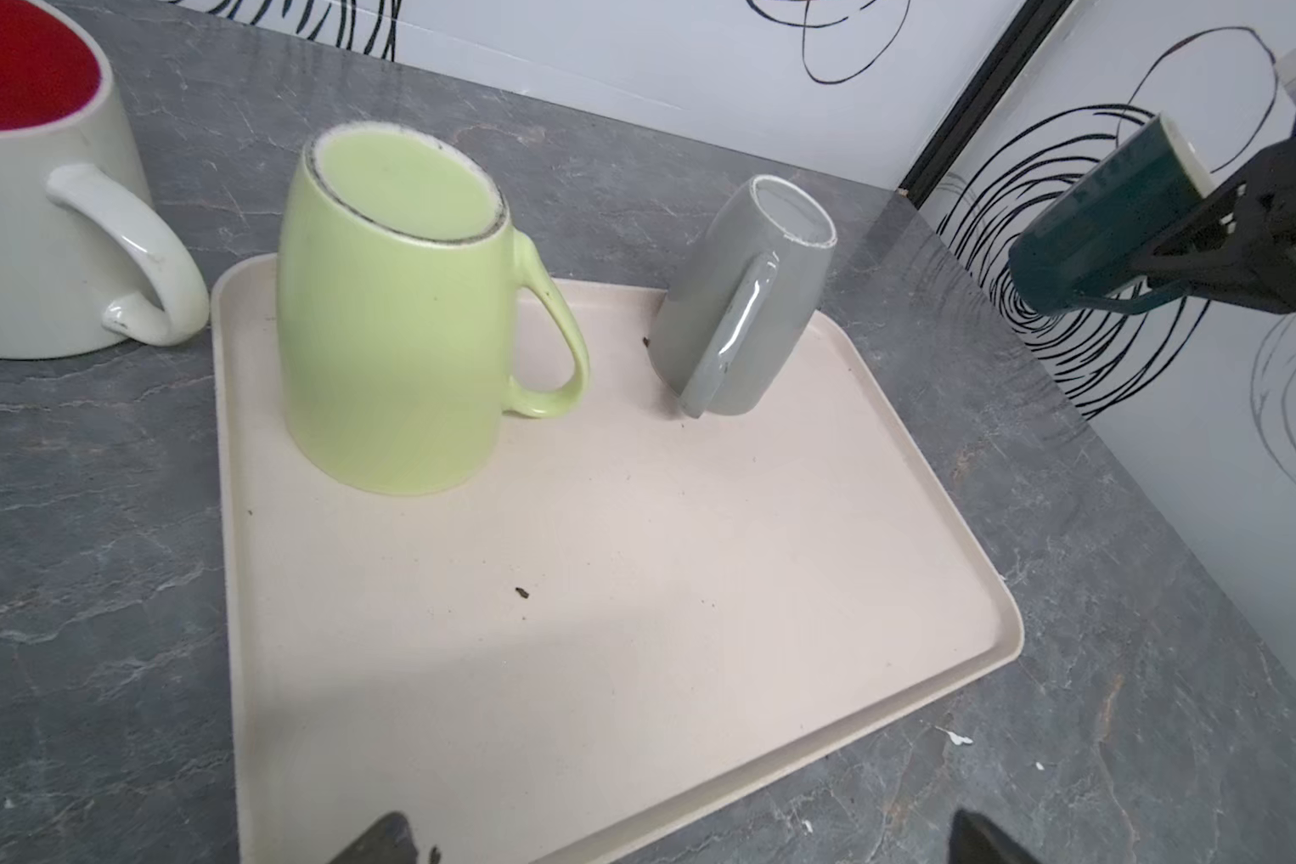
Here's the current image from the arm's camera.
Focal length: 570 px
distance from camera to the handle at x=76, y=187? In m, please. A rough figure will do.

Around 0.17m

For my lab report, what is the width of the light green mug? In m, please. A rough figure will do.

Around 0.10m

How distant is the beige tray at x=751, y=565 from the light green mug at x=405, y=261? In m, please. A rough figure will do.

Around 0.20m

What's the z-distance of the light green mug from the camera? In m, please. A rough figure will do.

Around 0.17m

